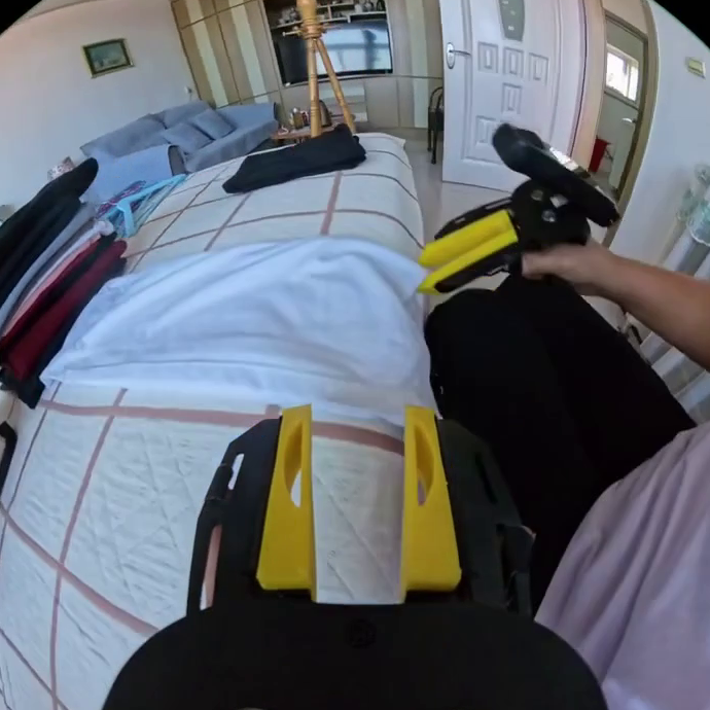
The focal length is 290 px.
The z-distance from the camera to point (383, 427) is 9 in.
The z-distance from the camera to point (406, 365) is 10 in.
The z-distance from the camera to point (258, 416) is 9 in.
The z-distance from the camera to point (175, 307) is 14 in.
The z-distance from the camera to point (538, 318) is 12 in.
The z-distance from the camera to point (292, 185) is 23 in.
